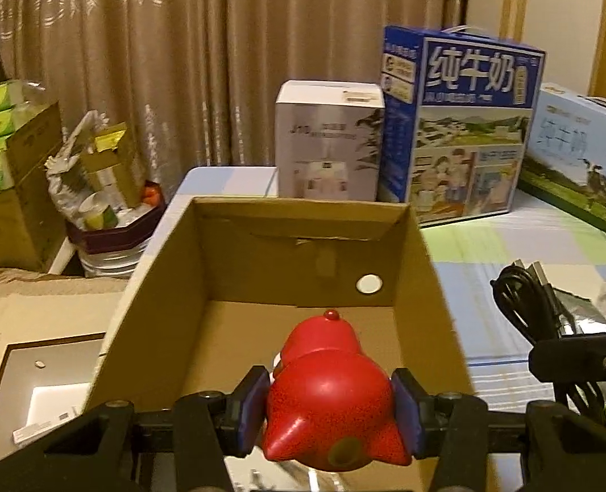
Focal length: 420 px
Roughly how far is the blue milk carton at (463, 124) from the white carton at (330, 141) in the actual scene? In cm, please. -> Looks like 18.4 cm.
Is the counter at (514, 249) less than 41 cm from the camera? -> Nope
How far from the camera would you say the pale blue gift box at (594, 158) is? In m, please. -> Around 0.588 m.
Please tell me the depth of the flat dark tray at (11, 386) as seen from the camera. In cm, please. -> Maybe 57.2 cm.
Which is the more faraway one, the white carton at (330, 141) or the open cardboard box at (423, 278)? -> The white carton is further.
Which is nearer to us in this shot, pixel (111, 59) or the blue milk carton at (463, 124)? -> The blue milk carton at (463, 124) is nearer.
